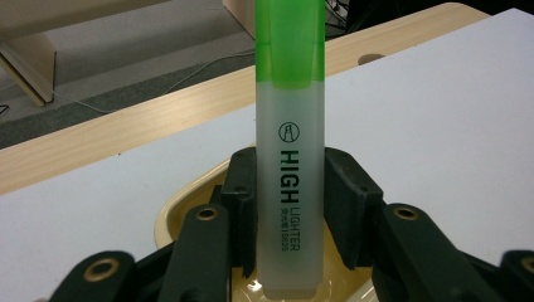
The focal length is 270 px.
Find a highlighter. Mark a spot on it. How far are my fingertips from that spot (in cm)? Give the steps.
Where the fingertips would meet: pixel (290, 169), depth ≈ 11.4 cm
Highlighter: pixel (290, 19), depth ≈ 8.4 cm
Forward = object depth - fingertip depth = 8.4 - 11.4 = -3.0 cm
Right of the fingertips ≈ -0.2 cm
Down from the fingertips ≈ -4.8 cm
Distance = √(forward² + right² + down²) = √((-3.0)² + (-0.2)² + (-4.8)²) = 5.7 cm
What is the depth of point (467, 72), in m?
0.34
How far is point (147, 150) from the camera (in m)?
0.29
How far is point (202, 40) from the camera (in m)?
1.70
